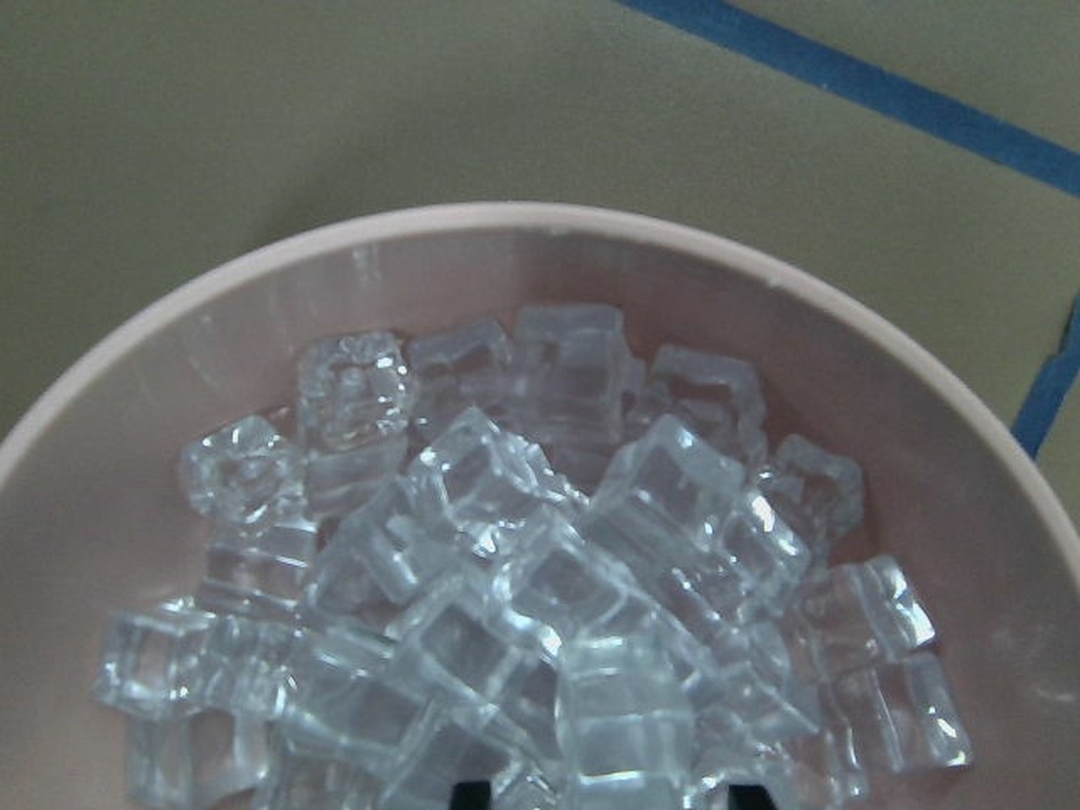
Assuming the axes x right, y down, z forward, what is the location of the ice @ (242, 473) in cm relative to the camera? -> (-6.3, 1.5, 16.5)
